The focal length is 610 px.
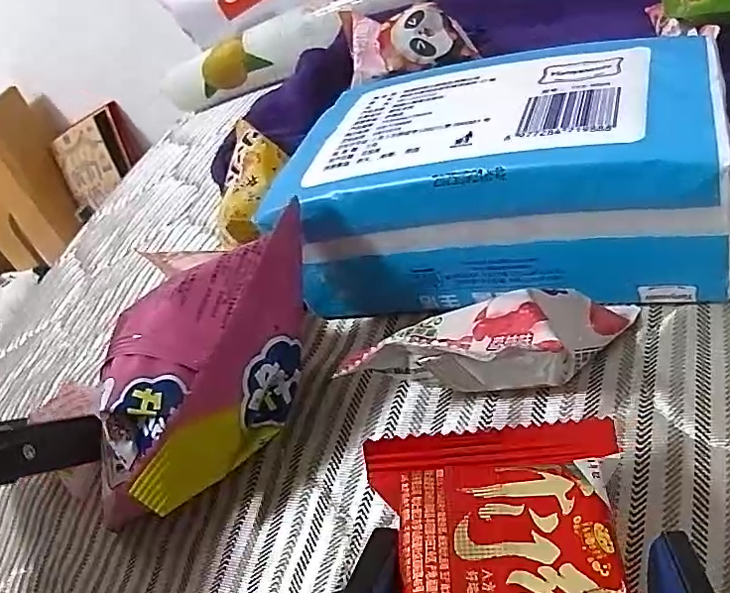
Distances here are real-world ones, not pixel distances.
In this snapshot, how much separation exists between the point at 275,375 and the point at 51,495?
0.504 ft

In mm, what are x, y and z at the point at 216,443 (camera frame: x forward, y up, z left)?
(182, -43, 47)

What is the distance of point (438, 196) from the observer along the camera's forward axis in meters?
0.179

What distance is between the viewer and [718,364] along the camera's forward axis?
151 millimetres

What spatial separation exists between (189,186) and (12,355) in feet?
0.594

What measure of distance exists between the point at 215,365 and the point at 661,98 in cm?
15.1

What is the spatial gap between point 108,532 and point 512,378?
0.173 meters

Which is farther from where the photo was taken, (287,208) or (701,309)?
(287,208)

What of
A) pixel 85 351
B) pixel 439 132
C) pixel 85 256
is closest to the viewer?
pixel 439 132

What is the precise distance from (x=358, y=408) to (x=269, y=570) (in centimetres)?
6.1

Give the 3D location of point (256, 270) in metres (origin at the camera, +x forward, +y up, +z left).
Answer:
(0.191, 0.009, 0.035)

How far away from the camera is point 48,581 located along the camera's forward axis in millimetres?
219

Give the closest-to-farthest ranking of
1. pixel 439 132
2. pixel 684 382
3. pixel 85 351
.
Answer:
pixel 684 382 → pixel 439 132 → pixel 85 351

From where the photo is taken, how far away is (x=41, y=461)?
198 mm

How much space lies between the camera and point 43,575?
0.223 metres

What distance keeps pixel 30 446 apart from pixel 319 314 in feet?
0.407

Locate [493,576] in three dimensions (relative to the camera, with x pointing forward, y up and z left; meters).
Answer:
(0.096, -0.048, -0.021)

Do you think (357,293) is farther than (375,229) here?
Yes

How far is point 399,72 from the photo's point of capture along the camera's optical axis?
1.107 ft

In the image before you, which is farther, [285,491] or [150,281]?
[150,281]

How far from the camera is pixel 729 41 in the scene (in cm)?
25.8

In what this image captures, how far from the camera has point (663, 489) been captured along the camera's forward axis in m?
0.134

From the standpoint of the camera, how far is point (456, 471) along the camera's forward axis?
0.117 metres
